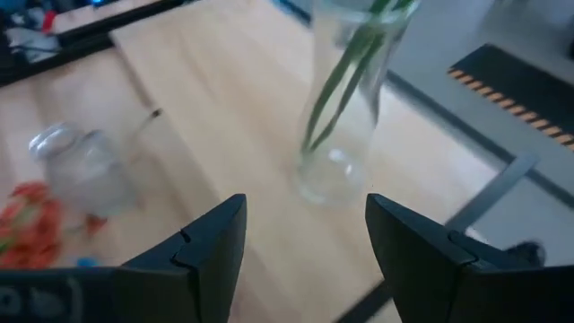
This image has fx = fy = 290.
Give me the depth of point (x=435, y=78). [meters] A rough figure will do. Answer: 1.77
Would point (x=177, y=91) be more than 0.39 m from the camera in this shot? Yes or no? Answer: No.
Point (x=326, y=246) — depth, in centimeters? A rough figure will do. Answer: 20
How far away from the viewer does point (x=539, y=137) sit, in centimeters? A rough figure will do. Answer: 150
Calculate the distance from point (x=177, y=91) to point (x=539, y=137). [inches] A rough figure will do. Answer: 74
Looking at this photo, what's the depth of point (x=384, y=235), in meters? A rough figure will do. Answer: 0.09
